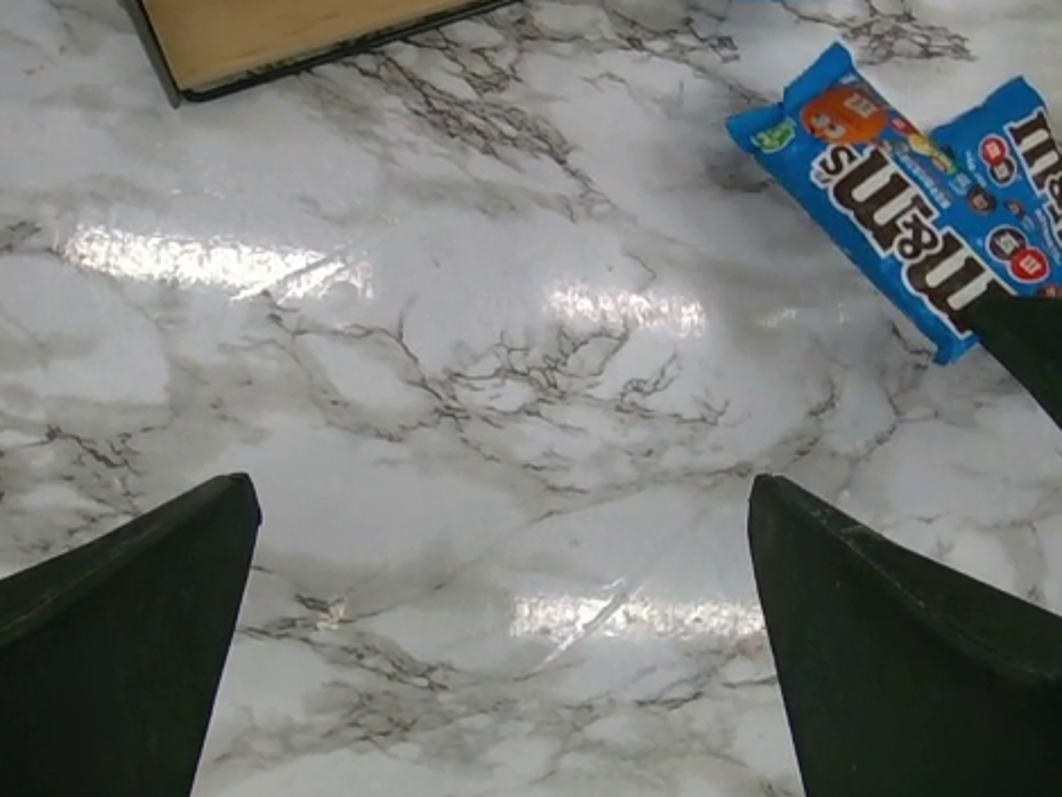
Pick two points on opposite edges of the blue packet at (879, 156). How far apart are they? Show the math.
True size ≈ 11.0 cm
Opposite edges: (803, 73), (1005, 293)
Size in pixels = √((1005 − 803)² + (293 − 73)²) = 299 px
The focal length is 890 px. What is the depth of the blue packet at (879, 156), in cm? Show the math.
Distance from the camera = focal length × true size / size in pixels = 890 × 11.0 / 299 = 32.7 cm
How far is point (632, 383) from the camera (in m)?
0.38
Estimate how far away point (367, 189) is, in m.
0.35
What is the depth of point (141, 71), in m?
0.33
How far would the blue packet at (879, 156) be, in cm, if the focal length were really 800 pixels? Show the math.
Distance from the camera = focal length × true size / size in pixels = 800 × 11.0 / 299 = 29.4 cm
